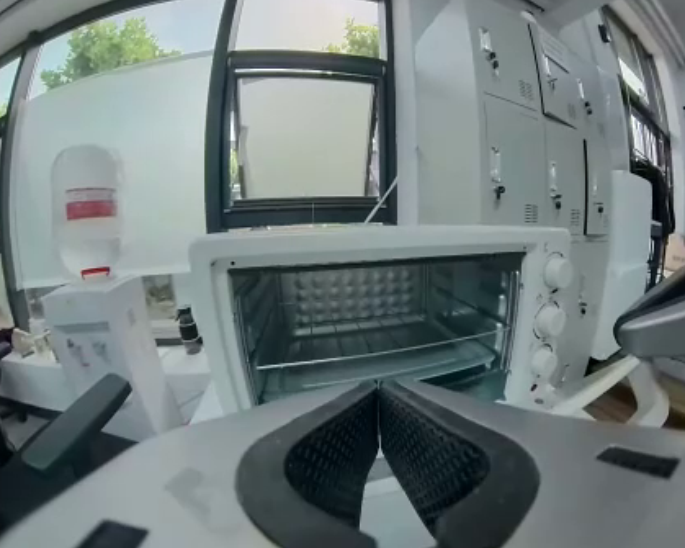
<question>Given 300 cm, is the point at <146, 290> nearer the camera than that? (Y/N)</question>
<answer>Y</answer>
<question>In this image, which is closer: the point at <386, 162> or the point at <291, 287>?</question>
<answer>The point at <291, 287></answer>
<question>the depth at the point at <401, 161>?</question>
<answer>115.0 cm</answer>
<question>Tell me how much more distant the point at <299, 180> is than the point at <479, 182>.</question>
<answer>70.5 cm</answer>
